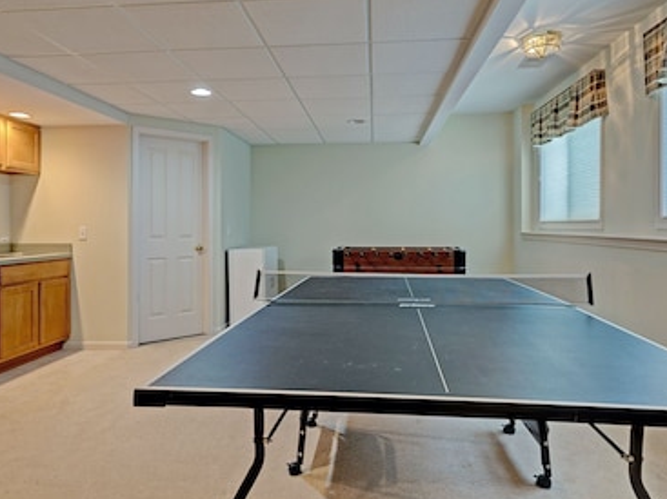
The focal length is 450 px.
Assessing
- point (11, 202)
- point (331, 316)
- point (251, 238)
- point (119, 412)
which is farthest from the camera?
point (251, 238)

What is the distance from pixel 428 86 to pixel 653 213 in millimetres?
1707

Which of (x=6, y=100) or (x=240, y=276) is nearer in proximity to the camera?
(x=6, y=100)

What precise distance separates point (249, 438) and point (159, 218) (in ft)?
8.63

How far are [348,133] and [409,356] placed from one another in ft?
13.0

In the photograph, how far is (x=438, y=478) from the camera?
214 centimetres

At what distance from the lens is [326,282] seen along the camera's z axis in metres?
3.14

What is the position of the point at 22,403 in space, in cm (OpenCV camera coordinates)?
(-202, 99, 296)

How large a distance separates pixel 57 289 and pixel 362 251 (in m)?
2.99

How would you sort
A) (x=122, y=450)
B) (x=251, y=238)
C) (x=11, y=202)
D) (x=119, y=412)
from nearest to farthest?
(x=122, y=450), (x=119, y=412), (x=11, y=202), (x=251, y=238)

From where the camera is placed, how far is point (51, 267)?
3.97 metres

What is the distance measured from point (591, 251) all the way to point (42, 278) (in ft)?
14.9

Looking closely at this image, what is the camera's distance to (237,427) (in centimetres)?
265

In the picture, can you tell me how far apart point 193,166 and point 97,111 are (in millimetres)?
1133

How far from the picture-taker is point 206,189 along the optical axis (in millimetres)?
4685

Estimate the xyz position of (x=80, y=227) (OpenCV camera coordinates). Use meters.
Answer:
(-2.36, -0.22, 4.18)

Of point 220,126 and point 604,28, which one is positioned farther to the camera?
point 220,126

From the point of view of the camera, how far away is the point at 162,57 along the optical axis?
2701 millimetres

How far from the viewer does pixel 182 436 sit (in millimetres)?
2553

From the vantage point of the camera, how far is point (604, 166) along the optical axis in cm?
341

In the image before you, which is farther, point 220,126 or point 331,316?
point 220,126

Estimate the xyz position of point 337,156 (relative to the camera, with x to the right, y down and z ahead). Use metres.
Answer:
(0.04, -1.18, 5.60)

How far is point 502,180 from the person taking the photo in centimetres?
530
